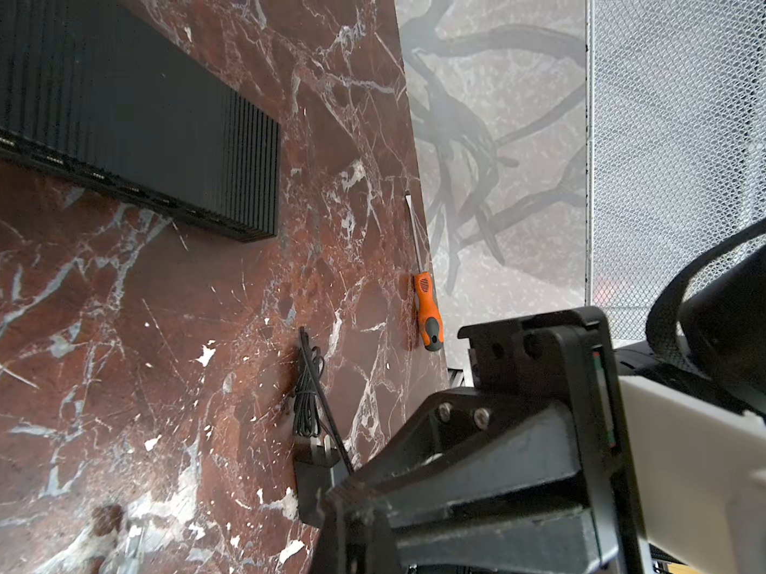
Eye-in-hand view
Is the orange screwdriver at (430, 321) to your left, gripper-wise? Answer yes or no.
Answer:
No.
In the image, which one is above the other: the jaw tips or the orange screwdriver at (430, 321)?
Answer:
The orange screwdriver at (430, 321).
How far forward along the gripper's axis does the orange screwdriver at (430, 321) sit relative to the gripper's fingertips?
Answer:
About 370 millimetres.
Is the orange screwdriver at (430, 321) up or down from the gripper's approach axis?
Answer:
Down.
